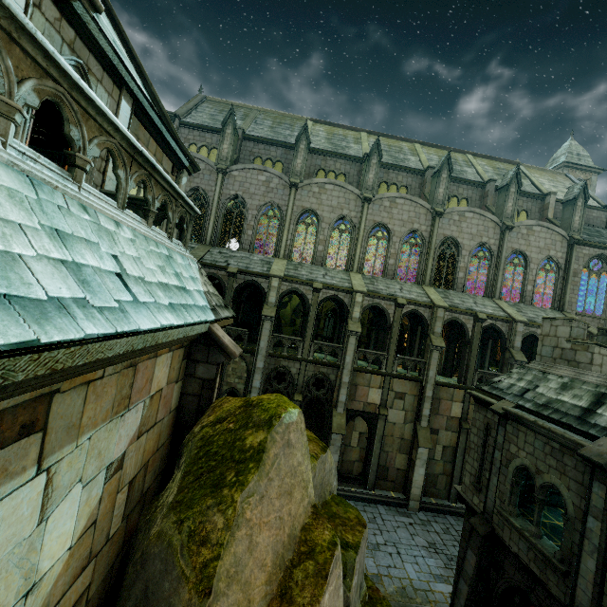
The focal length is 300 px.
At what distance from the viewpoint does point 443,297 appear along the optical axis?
23.5m

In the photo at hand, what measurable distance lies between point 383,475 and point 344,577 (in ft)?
62.4

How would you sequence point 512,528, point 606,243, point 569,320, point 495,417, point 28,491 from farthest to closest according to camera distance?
point 606,243, point 495,417, point 569,320, point 512,528, point 28,491

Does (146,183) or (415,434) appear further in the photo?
(415,434)

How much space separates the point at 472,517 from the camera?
37.9 ft

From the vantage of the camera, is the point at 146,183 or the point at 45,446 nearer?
the point at 45,446

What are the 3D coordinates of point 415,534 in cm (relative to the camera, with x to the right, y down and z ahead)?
(678, 1392, 1830)

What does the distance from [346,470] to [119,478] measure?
20355 millimetres

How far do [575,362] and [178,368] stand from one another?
1277 centimetres

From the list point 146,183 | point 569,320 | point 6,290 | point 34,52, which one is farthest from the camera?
point 569,320

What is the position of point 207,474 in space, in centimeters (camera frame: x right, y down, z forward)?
(-135, 240, 425)

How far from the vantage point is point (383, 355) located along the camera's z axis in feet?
70.9

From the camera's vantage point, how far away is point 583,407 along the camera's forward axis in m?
9.10

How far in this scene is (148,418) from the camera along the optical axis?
4828mm

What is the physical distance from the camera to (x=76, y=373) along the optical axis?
2.62m

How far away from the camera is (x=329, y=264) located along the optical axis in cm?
4100

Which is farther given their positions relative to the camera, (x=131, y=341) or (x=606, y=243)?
(x=606, y=243)

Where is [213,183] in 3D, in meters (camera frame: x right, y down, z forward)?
(-7.22, -9.66, 24.44)

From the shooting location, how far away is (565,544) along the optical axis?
27.1 feet

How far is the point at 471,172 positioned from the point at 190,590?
37049mm

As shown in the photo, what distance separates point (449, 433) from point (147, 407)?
2279 centimetres

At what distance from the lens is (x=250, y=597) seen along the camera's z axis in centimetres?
349

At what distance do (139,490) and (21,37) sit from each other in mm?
5944
